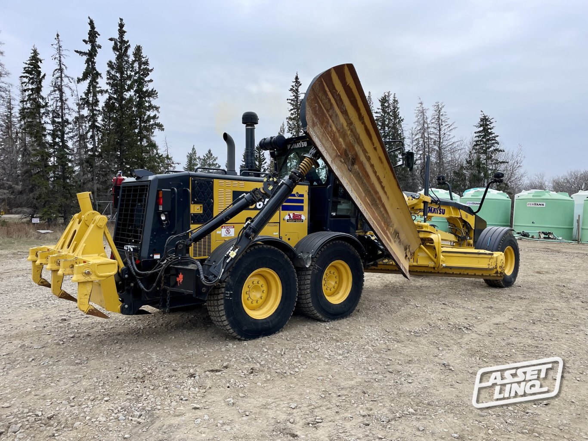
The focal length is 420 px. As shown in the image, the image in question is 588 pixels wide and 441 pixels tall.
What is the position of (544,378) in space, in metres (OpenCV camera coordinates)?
(2.45, 1.55, 4.11)

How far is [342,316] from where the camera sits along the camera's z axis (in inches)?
234

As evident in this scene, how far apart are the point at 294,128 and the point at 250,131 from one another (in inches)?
1166

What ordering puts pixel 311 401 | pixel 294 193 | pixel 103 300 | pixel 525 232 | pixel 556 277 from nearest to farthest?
pixel 311 401
pixel 103 300
pixel 294 193
pixel 556 277
pixel 525 232

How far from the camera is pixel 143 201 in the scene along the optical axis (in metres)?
4.88

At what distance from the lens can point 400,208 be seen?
21.0 feet

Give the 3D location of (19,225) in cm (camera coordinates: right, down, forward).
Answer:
(-1393, 26, 2123)

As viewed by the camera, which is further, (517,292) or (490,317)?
(517,292)

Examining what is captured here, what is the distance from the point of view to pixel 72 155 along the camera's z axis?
1056 inches

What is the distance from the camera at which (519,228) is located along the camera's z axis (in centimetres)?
2139

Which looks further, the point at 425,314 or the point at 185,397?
the point at 425,314

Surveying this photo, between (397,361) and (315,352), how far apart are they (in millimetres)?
891

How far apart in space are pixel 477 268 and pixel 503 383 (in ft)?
13.6

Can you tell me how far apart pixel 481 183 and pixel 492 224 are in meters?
11.7

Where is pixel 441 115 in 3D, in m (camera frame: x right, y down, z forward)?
(15.20, -10.76, 43.09)

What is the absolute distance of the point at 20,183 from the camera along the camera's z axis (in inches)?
1251

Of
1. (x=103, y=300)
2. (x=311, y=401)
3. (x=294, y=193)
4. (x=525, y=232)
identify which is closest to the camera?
(x=311, y=401)

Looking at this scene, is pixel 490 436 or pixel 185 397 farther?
pixel 185 397

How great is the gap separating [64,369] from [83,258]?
1.14m

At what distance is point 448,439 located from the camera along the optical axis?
2.97 m

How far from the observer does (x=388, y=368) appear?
14.1 ft

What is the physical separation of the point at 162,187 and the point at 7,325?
125 inches

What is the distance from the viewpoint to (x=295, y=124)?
34812mm
